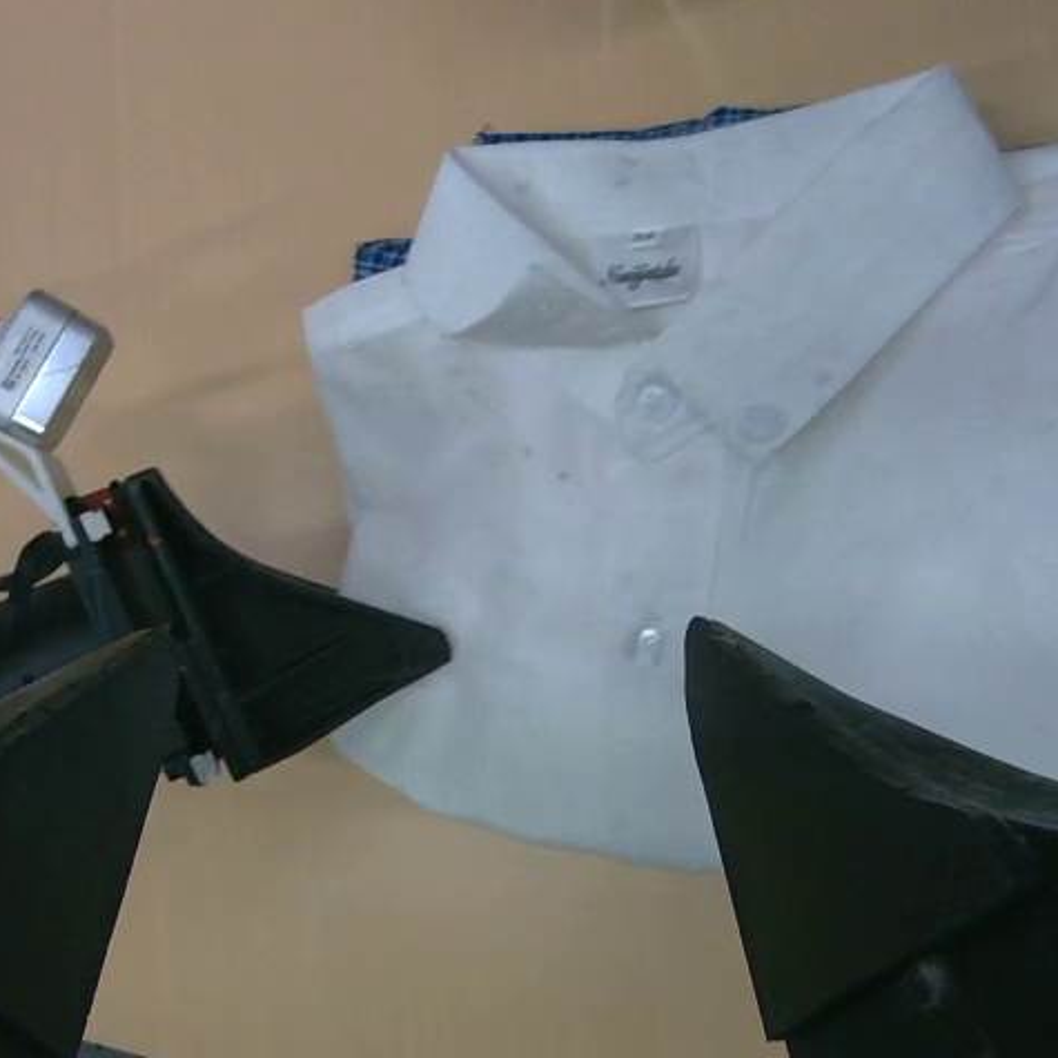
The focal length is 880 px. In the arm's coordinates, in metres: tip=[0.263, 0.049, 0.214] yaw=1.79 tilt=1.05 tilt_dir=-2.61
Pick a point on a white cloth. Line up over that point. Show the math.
White cloth: at (807, 377)
Spot straight below the gripper: (700, 625)
Offset right in the picture ≈ 0.046 m
Offset up in the picture ≈ 0.073 m
Picture right, in the arm's axes = (cos(yaw), sin(yaw)) = (cos(1.79), sin(1.79)) = (-0.217, 0.976)
Picture up, in the arm's axes = (-sin(yaw), cos(yaw)) = (-0.976, -0.217)
Move = offset right × picture right + offset up × picture up = 0.046 × (-0.217, 0.976) + 0.073 × (-0.976, -0.217) = (-0.081, 0.029) m
Goal = tip + move = (0.263, 0.049) + (-0.081, 0.029) = (0.182, 0.078) m
Distance to move = √((-0.081)² + 0.029²) = 0.086 m
Lined up before moving (within 0.02 m)? 0.086 ≥ 0.02, so no
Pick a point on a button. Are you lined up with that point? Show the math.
Button: at (762, 422)
Spot straight below the gripper: (700, 625)
Offset right in the picture ≈ 0.032 m
Offset up in the picture ≈ 0.061 m
Picture right, in the arm's axes = (cos(yaw), sin(yaw)) = (cos(1.79), sin(1.79)) = (-0.217, 0.976)
Picture up, in the arm's axes = (-sin(yaw), cos(yaw)) = (-0.976, -0.217)
Move = offset right × picture right + offset up × picture up = 0.032 × (-0.217, 0.976) + 0.061 × (-0.976, -0.217) = (-0.066, 0.018) m
Goal = tip + move = (0.263, 0.049) + (-0.066, 0.018) = (0.197, 0.067) m
Distance to move = √((-0.066)² + 0.018²) = 0.068 m
Lined up (within 0.02 m)? 0.068 ≥ 0.02, so no
